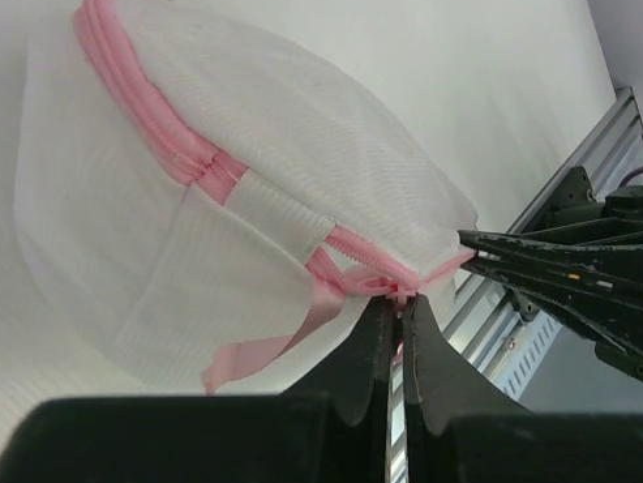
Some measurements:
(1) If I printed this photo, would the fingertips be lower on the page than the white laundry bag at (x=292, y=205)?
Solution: yes
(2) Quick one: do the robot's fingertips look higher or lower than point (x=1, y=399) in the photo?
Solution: higher
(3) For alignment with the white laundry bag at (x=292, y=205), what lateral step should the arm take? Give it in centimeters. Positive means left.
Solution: 2.9
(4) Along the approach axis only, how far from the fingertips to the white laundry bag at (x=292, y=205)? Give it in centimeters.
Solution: 1.8
